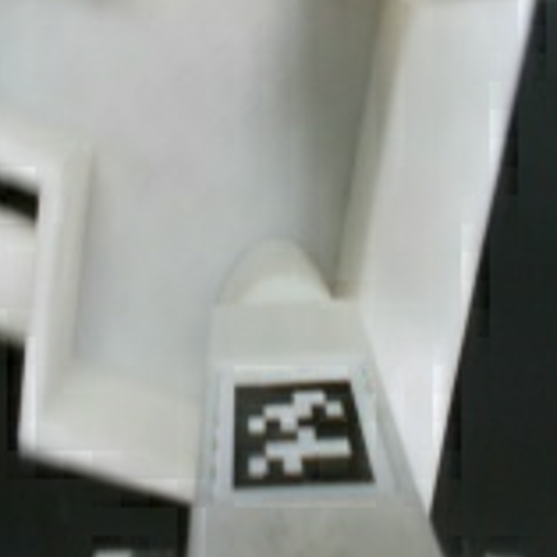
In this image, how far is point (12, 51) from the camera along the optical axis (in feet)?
0.448

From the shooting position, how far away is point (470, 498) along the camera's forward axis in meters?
0.162

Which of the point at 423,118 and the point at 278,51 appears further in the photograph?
the point at 278,51

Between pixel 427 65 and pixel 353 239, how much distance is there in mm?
29

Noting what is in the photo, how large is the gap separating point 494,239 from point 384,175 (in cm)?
4.8

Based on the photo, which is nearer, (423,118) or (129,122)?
(423,118)

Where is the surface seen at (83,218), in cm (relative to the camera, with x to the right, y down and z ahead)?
(-4.9, -0.8, 14.0)

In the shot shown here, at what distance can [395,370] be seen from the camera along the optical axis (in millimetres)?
125

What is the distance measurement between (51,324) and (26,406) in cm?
1.1

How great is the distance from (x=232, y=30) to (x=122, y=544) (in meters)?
0.085

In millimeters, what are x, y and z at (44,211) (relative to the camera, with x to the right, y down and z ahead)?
(-48, -8, 115)

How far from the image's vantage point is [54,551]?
0.510 feet

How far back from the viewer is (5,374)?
0.148 m

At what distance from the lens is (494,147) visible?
120mm

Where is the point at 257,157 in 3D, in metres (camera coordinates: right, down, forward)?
(-0.005, -0.017, 0.144)

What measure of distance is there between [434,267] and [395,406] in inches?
0.77

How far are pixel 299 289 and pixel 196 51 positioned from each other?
0.143 ft

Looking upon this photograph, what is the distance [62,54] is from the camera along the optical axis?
13.7 centimetres

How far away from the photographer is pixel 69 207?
0.407ft

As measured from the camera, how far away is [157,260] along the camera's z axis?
5.73 inches

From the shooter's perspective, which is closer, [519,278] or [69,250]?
[69,250]
